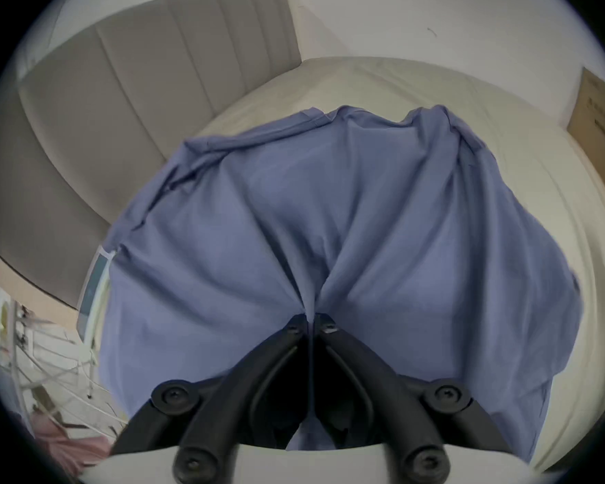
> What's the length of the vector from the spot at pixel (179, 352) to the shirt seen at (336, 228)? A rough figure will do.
19 centimetres
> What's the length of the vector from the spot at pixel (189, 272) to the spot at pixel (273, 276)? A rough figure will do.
8 centimetres
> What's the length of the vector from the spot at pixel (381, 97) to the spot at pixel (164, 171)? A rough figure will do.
46 centimetres
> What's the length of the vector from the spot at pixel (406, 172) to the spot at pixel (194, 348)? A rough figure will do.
26 centimetres
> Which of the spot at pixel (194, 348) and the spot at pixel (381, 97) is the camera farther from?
the spot at pixel (381, 97)
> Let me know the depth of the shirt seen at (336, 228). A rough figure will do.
17 centimetres
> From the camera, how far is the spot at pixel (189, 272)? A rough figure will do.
16 centimetres
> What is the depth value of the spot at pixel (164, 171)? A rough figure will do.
20 centimetres
